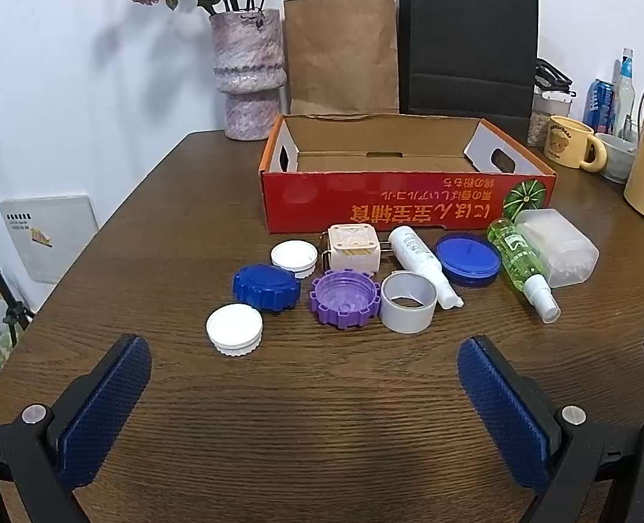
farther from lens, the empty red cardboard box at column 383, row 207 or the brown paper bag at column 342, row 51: the brown paper bag
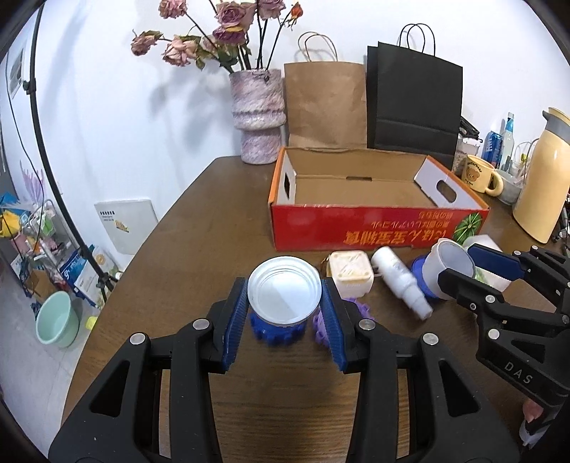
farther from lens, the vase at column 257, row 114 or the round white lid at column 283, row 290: the vase
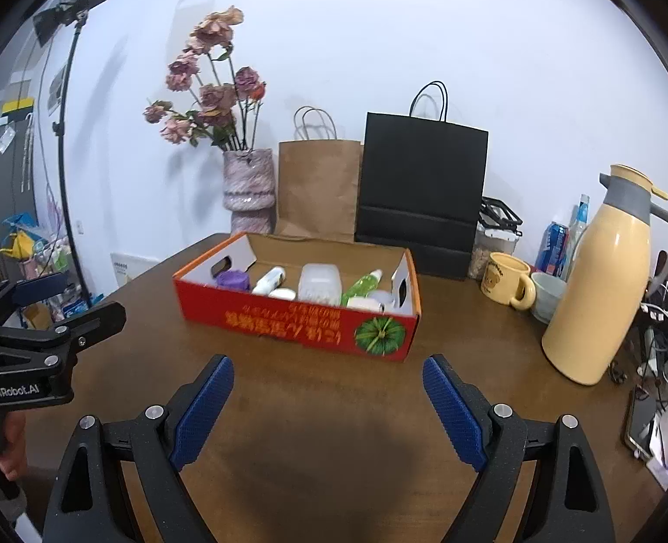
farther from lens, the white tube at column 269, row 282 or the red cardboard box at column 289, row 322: the white tube
